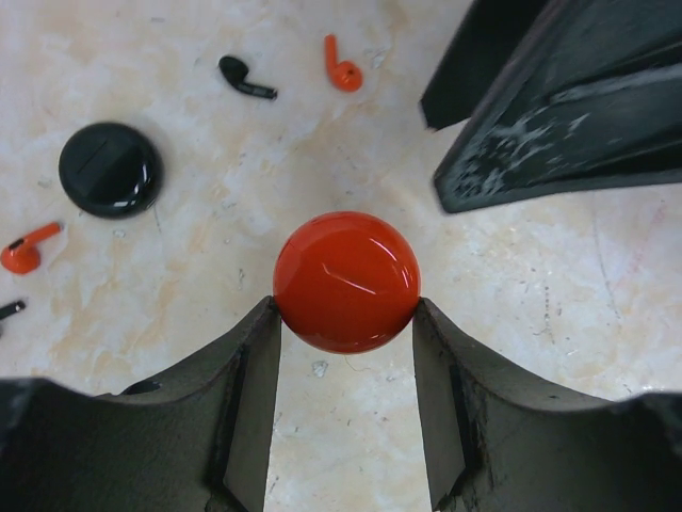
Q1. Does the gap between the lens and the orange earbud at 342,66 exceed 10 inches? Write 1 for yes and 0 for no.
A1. 0

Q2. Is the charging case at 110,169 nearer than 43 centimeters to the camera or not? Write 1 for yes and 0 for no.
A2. 1

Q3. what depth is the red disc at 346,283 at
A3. around 12.8 centimeters

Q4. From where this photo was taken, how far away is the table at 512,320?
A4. around 23.1 centimeters

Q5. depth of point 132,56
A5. around 22.0 centimeters

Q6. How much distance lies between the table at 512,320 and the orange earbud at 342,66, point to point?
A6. around 16.5 centimeters

